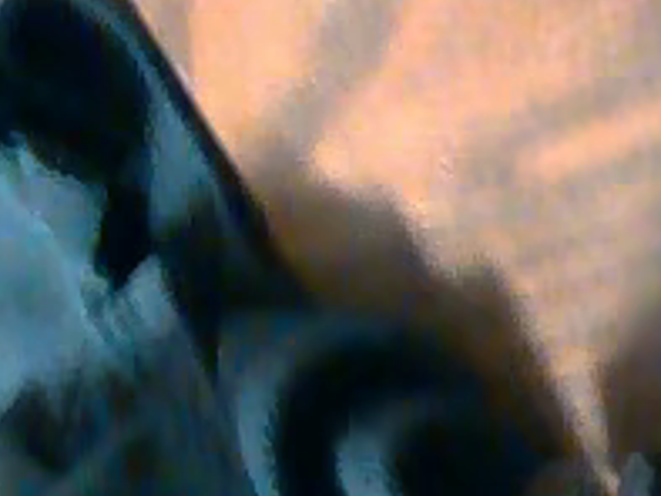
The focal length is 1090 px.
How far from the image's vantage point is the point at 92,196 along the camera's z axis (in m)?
0.147

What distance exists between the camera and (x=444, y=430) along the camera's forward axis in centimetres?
10.7

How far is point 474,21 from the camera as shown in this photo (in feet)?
0.267

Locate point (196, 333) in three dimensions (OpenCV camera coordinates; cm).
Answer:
(-1.5, 1.0, 14.0)

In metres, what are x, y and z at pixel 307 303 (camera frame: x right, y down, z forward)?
(-0.002, 0.006, 0.131)

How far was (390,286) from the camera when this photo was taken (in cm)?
11.5

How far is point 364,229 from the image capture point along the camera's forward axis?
114mm

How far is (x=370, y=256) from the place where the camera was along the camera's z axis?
0.378 ft

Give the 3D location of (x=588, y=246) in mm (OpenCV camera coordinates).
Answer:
(20, 0, 82)

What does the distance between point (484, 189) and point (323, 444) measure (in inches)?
1.41

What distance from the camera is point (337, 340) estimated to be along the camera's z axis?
0.116 m

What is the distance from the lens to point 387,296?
11.6 cm

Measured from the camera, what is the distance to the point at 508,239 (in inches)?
3.61
